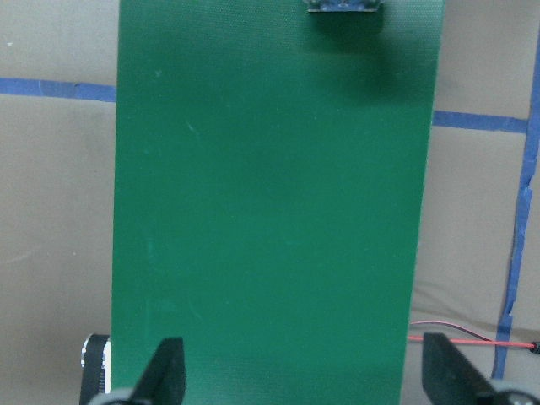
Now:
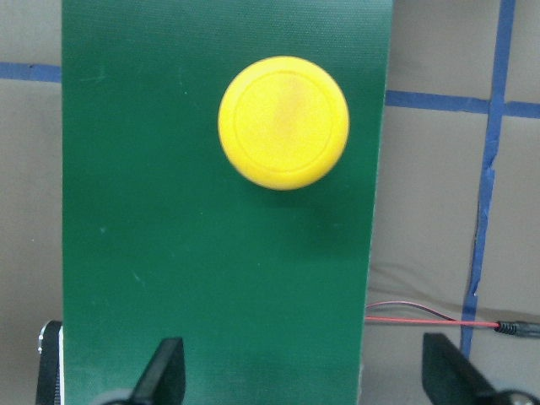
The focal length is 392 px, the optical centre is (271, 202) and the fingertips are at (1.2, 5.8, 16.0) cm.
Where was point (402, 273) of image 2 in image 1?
[436, 292]
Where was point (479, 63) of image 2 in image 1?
[518, 83]
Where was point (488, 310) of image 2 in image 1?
[523, 331]
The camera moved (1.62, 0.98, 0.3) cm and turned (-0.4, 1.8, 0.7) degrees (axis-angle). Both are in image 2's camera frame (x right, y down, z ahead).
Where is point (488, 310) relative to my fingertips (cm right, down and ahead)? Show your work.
In image 1: (523, 331)
Lens distortion: small, but the point shifts too little to triangulate reliably
Depth ≈ 28.1 cm
Right of the camera = (x - centre x) × depth / focal length = (488 - 271) × 28.1 / 392 = 15.6 cm
Down from the camera = (y - centre y) × depth / focal length = (310 - 202) × 28.1 / 392 = 7.7 cm
From the fingertips = (right, down, depth) - fingertips = (15.6, 7.7, 28.1) - (1.2, 5.8, 16.0) = (14.4, 1.9, 12.1) cm
Between the fingers? no
